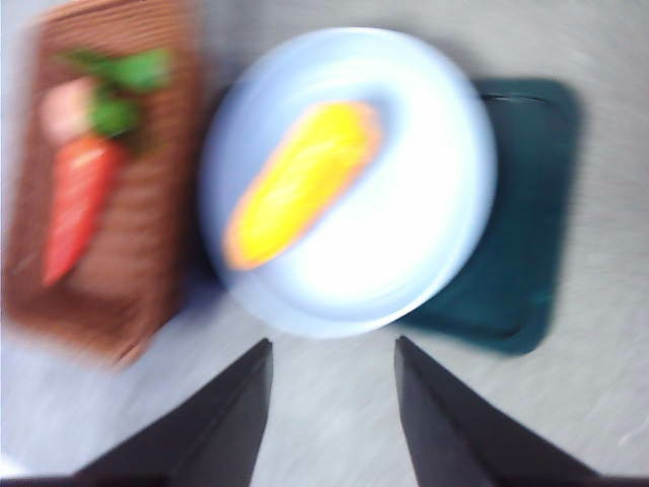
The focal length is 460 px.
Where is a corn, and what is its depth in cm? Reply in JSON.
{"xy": [302, 182], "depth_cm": 28.1}
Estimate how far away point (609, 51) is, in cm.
25.7
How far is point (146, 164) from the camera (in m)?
0.40
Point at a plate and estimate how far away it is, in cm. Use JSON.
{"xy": [435, 232], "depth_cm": 28.0}
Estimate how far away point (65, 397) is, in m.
0.43
